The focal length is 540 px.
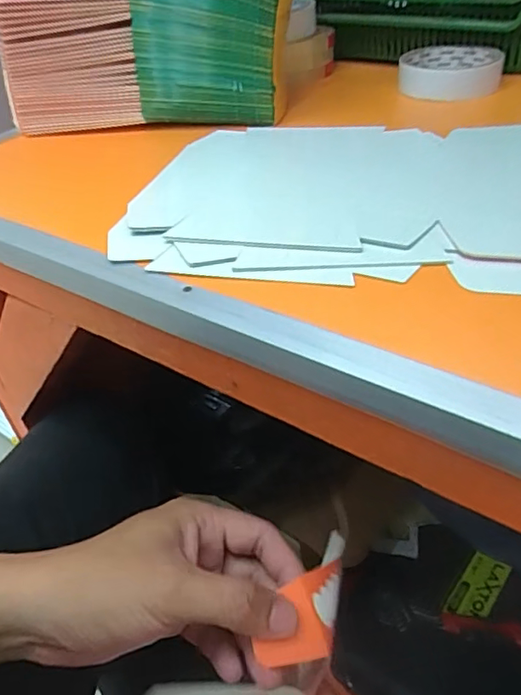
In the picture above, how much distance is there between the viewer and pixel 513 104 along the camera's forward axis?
0.488 meters

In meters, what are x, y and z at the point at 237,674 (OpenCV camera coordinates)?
(-0.011, 0.157, 0.261)

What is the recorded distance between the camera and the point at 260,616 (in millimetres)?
237

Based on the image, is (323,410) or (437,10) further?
(437,10)

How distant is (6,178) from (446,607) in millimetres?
692

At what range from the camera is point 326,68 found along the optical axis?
0.552m

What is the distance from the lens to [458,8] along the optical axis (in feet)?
1.631

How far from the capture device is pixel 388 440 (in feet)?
0.732

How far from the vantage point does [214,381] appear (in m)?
0.277

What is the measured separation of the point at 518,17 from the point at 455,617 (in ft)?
2.135

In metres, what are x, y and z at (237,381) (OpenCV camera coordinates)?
(-0.011, 0.016, 0.266)

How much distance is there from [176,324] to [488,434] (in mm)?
146

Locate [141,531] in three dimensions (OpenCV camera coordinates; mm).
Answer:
(-56, 87, 257)

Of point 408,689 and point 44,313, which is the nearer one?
point 44,313

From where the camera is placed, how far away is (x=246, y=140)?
42.6 cm

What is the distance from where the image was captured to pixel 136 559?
244 millimetres

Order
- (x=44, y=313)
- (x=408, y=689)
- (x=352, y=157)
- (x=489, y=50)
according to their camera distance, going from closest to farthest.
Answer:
(x=44, y=313), (x=352, y=157), (x=489, y=50), (x=408, y=689)

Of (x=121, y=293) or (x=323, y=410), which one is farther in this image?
(x=121, y=293)

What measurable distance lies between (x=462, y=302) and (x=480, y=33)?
1.235ft

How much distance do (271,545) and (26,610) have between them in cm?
11.5

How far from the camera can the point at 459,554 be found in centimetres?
74.6

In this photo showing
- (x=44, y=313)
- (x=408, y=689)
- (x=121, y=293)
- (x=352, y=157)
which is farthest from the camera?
(x=408, y=689)

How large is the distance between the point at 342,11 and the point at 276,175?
0.869 ft
